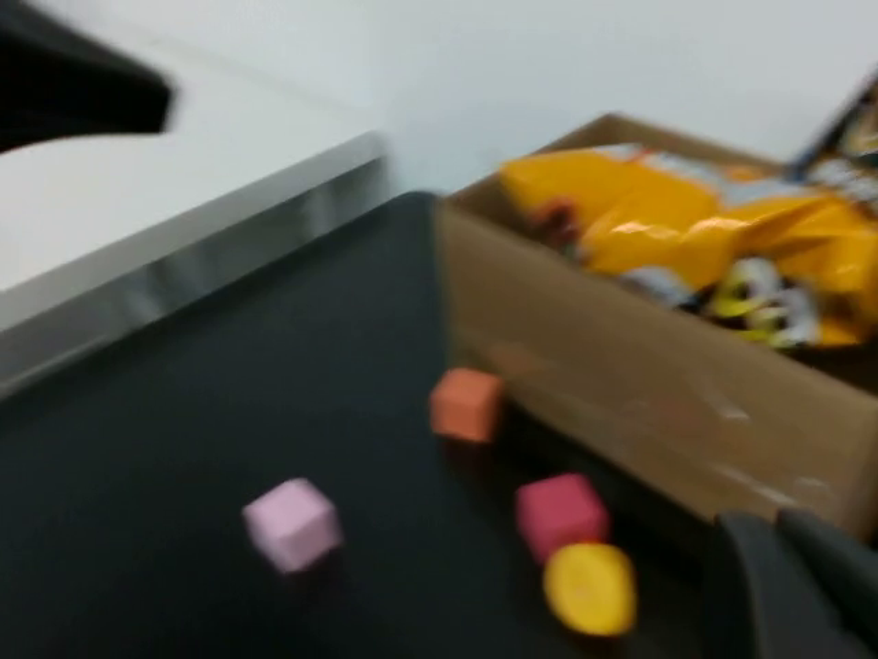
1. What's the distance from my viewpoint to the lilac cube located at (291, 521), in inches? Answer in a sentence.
The depth of the lilac cube located at (291, 521) is 18.8 in.
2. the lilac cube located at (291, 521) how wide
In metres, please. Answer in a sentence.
Measured across, the lilac cube located at (291, 521) comes to 0.052 m.
